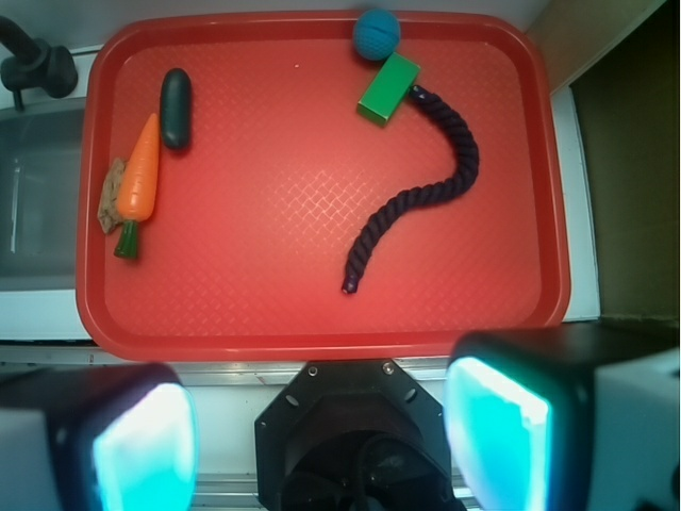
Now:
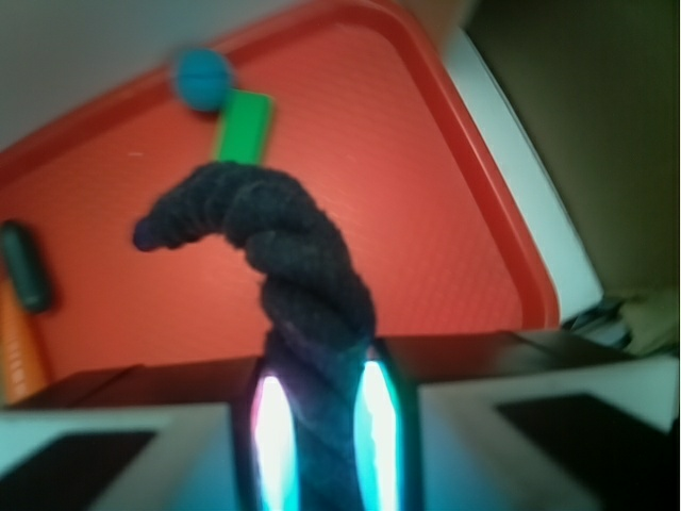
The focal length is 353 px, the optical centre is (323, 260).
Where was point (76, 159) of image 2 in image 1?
[247, 49]
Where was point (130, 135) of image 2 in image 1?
[298, 51]
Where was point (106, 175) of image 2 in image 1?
[268, 72]
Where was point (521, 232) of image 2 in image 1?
[560, 241]
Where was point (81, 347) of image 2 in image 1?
[194, 190]
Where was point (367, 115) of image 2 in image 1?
[480, 113]
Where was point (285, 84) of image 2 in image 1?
[429, 65]
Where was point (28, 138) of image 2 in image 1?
[216, 16]
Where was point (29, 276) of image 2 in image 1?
[176, 118]
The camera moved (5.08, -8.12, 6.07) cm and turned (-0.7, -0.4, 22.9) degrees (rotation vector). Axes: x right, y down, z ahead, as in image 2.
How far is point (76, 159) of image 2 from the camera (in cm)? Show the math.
Match in image 1: (247, 49)
Lens distortion: too large to triangulate
Depth: about 26.2 cm
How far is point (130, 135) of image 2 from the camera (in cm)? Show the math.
Match in image 1: (298, 51)
Lens distortion: too large to triangulate
Depth: about 26.0 cm
